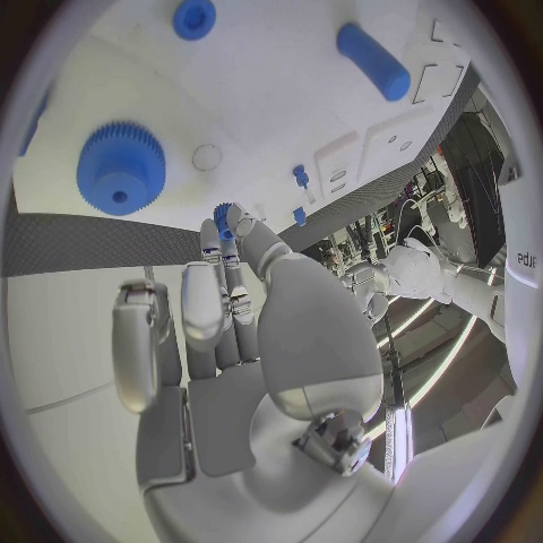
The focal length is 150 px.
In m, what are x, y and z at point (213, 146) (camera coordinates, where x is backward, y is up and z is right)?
(-0.095, 0.073, -0.039)

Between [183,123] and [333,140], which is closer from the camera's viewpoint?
[183,123]

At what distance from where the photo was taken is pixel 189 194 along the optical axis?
0.422 ft

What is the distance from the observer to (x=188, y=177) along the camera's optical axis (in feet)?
0.361

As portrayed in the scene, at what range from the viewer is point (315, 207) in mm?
289

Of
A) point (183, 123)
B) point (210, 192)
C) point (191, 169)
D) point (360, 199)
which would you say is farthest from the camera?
point (360, 199)

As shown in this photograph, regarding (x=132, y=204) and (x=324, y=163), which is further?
(x=324, y=163)

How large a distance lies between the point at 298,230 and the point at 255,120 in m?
0.322

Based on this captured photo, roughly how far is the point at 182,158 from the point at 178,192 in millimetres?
35

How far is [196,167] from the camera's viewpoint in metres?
0.106

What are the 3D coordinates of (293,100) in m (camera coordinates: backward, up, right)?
(-0.079, 0.094, 0.019)

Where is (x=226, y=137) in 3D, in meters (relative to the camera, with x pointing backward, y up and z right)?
(-0.093, 0.077, -0.028)

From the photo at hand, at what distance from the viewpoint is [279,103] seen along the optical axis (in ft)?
0.260

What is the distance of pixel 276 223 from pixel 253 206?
0.096 m

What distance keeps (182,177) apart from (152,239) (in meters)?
0.108

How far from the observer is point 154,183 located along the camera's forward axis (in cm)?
8.1

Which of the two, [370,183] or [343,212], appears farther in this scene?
[343,212]

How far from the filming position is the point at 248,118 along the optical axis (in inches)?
3.30

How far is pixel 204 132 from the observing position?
0.268ft

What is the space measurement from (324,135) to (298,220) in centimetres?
14.5

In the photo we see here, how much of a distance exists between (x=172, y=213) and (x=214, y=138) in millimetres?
85

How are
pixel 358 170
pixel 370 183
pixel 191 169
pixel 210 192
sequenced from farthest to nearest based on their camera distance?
pixel 370 183 → pixel 358 170 → pixel 210 192 → pixel 191 169

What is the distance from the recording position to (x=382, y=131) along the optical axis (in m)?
0.119
